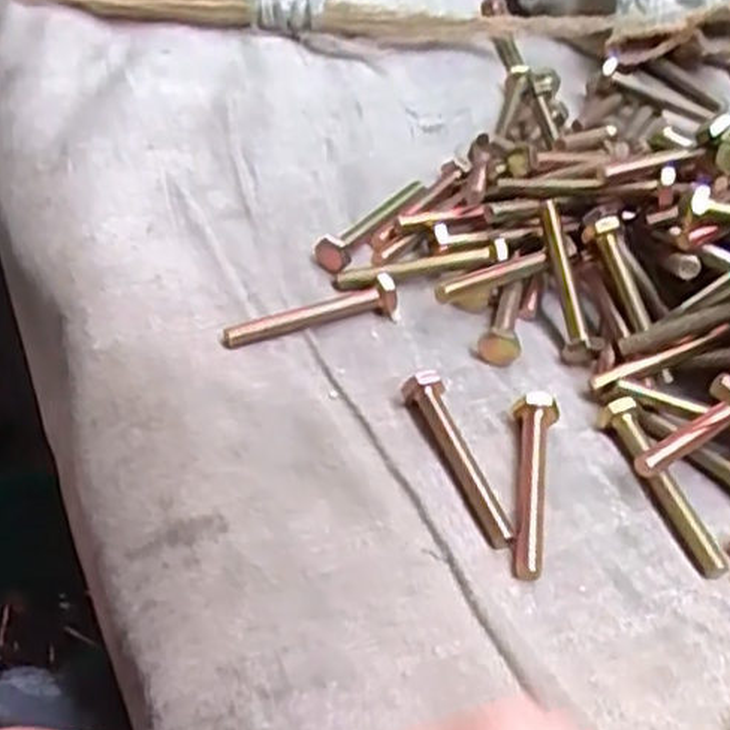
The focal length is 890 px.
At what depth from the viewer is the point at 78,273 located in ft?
1.096

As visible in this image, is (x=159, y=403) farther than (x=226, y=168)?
No

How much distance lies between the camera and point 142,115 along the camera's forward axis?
41.4 centimetres

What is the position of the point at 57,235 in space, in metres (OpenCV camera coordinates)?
(-0.121, -0.051, 0.351)

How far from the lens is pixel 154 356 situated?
1.007 ft

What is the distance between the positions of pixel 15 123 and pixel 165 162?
3.03 inches

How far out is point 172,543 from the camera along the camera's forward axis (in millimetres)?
258

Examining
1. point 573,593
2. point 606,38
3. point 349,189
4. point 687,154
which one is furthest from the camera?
point 606,38

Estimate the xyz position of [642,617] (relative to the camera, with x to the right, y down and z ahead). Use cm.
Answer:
(8.0, 7.3, 25.8)

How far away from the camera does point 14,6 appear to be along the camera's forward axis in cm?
47.3

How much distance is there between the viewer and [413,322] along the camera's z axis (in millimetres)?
339

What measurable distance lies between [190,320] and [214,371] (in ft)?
0.095

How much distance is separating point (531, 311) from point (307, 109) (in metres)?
0.162

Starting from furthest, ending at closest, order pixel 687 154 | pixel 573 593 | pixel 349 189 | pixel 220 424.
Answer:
pixel 349 189
pixel 687 154
pixel 220 424
pixel 573 593

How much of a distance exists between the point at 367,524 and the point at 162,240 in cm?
16.0

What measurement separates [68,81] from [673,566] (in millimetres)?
348

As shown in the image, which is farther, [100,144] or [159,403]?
[100,144]

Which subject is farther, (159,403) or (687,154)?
(687,154)

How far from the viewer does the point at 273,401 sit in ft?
0.977

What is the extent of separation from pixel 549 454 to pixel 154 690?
145 mm

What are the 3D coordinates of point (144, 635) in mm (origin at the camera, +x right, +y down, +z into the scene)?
(-62, 76, 244)

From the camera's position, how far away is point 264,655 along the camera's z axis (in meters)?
0.231

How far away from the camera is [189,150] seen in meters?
0.406
